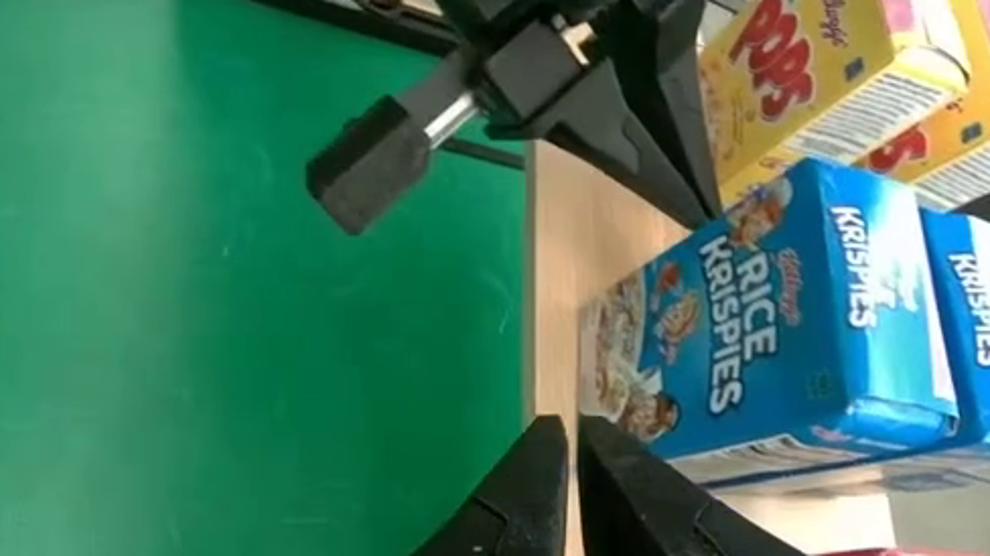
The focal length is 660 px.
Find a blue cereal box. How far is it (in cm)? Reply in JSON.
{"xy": [765, 364], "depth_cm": 17.8}
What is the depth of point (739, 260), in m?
0.194
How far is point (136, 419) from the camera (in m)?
0.321
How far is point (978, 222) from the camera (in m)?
0.196
